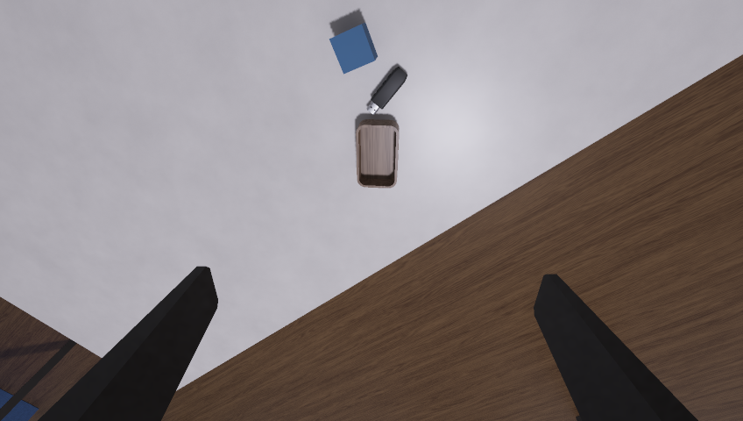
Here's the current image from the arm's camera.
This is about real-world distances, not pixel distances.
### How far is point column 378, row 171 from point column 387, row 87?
9.7 cm.

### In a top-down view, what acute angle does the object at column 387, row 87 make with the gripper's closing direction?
52 degrees.

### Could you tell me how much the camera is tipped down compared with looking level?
59 degrees.

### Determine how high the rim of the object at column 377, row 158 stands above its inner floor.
1.8 cm.

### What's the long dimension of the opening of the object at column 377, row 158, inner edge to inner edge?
6.7 cm.

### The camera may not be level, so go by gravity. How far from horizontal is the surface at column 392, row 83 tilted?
0 degrees.

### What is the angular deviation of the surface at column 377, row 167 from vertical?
90 degrees.

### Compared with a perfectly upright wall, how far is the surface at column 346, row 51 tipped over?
90 degrees.

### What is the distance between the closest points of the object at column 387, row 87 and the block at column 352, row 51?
2.0 cm.

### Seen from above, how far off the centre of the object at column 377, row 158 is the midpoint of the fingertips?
6.9 cm.

